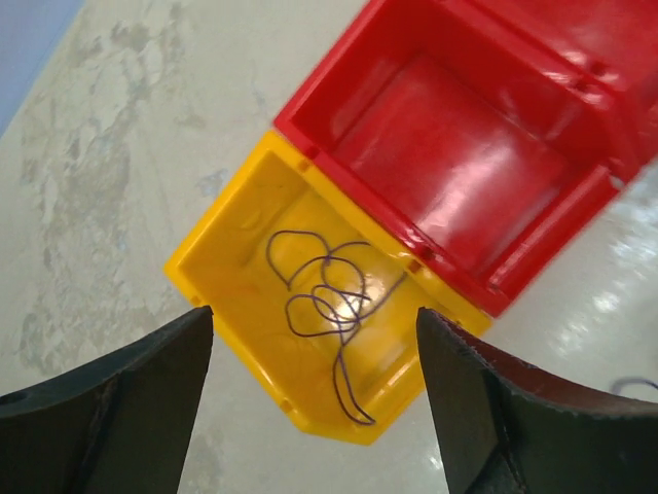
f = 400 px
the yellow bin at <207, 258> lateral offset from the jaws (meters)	left by 0.081
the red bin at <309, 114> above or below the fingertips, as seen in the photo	above
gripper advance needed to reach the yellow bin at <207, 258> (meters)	0.102
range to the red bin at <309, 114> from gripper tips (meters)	0.152
